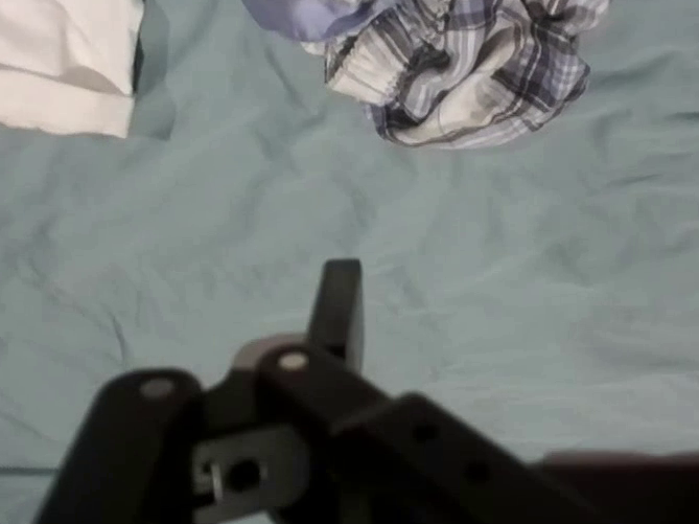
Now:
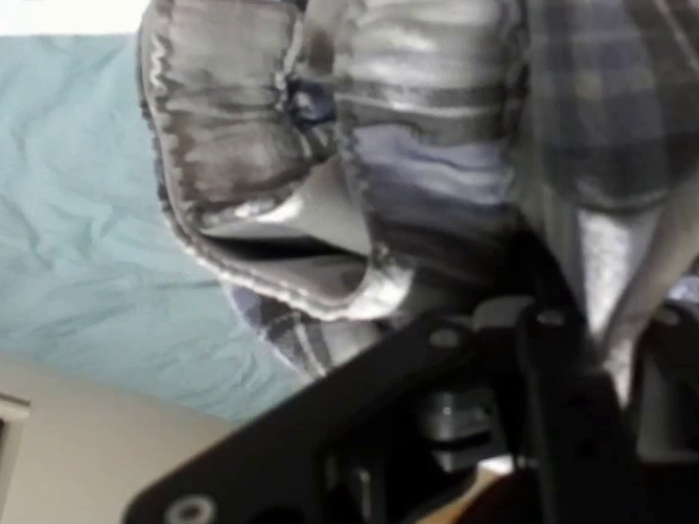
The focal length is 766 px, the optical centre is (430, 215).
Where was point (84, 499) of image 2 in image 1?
out of view
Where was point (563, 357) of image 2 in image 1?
on the gripper
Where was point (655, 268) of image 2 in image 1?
moved
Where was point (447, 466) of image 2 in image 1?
on the gripper
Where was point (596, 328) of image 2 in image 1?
moved
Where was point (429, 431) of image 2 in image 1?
on the gripper
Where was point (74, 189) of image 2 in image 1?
out of view
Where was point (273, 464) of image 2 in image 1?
on the gripper
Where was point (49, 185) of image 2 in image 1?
out of view
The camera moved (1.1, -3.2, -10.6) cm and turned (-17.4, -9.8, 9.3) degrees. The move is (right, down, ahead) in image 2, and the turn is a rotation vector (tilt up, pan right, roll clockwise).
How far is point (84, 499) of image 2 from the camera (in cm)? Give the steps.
Match in image 1: out of view, so can't triangulate
Depth ≈ 183.2 cm
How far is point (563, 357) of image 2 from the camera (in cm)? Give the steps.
Match in image 1: it moves with the camera, so can't triangulate
Depth ≈ 11.5 cm
